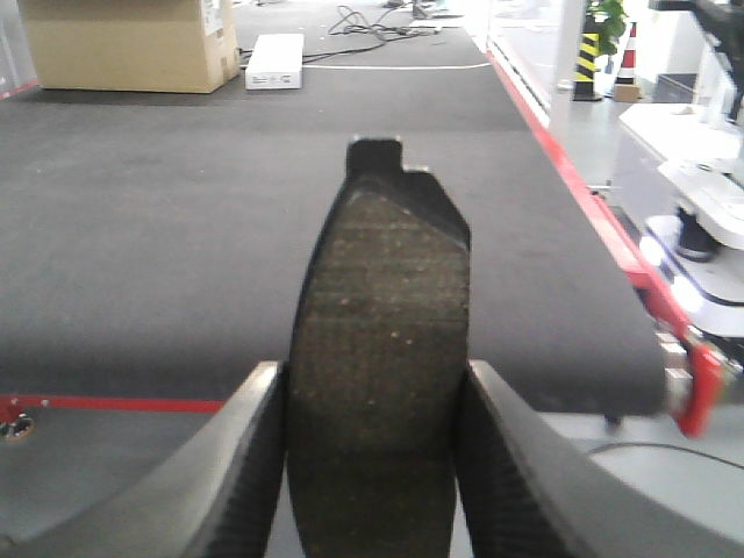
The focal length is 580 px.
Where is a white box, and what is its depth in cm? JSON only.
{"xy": [274, 64], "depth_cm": 153.6}
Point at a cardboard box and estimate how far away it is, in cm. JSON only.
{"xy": [120, 45], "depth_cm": 140.3}
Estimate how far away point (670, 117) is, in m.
2.213
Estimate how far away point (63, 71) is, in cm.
145.2
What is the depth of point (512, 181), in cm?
92.7
